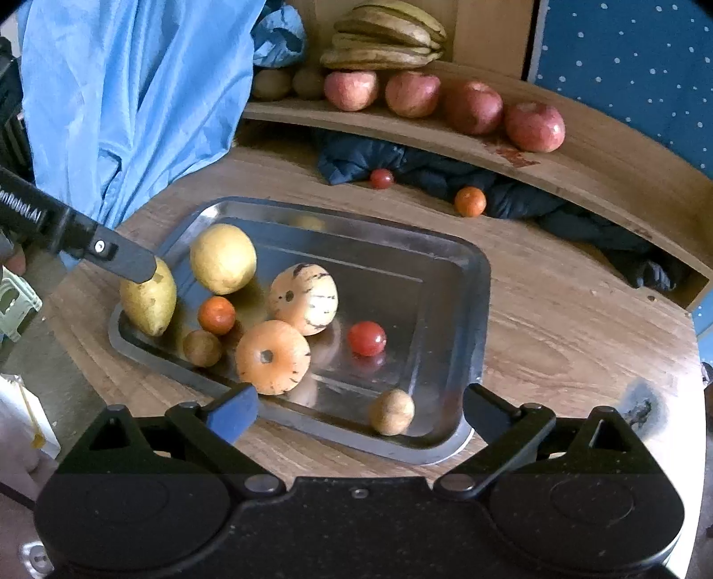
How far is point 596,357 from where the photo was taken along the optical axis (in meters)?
0.23

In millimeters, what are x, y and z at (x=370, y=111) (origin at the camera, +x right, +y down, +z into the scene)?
(10, -238, 359)

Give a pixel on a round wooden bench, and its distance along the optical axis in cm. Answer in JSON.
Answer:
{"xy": [557, 330], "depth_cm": 24.8}

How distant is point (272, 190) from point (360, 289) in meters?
0.19

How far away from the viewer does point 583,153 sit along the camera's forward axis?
1.003 feet

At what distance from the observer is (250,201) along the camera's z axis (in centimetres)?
32.9

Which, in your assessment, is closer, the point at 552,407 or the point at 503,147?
the point at 552,407

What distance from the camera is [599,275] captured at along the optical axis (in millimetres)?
287

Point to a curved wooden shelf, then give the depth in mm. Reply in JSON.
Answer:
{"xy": [593, 178], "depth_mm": 285}

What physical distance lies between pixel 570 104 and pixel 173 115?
1.608ft

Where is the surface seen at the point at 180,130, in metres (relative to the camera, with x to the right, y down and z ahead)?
(-0.231, -0.223, 0.334)

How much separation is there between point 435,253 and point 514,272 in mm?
79

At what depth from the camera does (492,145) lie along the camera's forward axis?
311 millimetres

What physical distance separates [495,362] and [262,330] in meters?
0.17

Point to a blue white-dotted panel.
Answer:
[633,58]

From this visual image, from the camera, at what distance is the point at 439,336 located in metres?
0.25

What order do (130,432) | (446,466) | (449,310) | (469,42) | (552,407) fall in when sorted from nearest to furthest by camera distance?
(130,432), (446,466), (552,407), (449,310), (469,42)

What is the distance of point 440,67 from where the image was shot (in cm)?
32.4

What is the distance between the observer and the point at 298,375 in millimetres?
199

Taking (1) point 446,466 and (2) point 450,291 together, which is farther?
(2) point 450,291
